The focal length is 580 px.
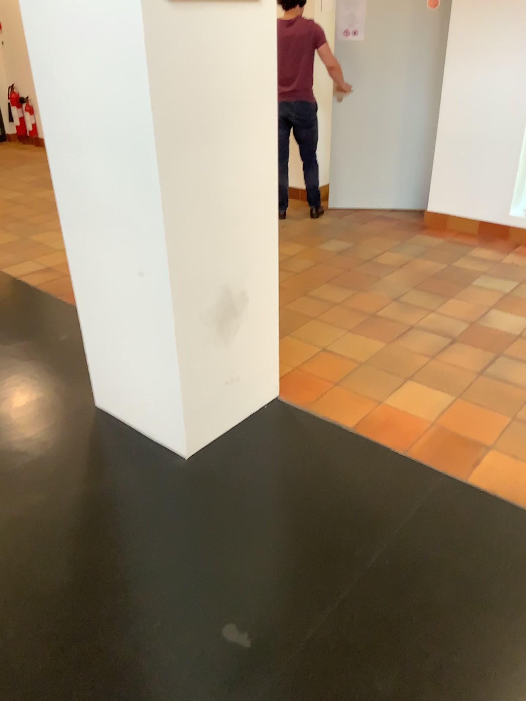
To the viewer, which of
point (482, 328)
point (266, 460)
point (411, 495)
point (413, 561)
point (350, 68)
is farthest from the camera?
point (350, 68)

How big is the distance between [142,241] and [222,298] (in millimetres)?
389

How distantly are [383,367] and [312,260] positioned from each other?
148 cm

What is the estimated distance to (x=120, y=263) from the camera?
2.12m

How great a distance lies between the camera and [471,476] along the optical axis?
86.9 inches

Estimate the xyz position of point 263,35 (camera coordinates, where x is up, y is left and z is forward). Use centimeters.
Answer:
(102, 0, 193)

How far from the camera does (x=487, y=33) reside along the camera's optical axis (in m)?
4.05

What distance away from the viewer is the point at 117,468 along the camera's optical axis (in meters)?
2.29

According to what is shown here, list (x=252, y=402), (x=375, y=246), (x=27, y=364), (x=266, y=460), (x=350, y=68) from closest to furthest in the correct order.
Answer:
1. (x=266, y=460)
2. (x=252, y=402)
3. (x=27, y=364)
4. (x=375, y=246)
5. (x=350, y=68)

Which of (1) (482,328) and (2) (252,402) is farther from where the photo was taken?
(1) (482,328)

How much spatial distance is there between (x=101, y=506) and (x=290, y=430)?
829 mm

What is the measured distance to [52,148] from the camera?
2156mm

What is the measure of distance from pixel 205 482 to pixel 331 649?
0.79 m

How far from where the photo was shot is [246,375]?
2500 millimetres

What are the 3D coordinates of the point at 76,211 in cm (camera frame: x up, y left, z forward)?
(48, 68, 212)

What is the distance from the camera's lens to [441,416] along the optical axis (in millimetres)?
2541

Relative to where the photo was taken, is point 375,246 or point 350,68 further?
point 350,68

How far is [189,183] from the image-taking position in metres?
1.91

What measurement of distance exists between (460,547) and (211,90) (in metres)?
1.69

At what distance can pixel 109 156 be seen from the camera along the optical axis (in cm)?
192

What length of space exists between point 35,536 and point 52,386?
3.14 ft

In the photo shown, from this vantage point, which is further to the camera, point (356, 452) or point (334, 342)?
point (334, 342)

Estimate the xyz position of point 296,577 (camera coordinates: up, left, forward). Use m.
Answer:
(-0.74, -0.11, 1.82)
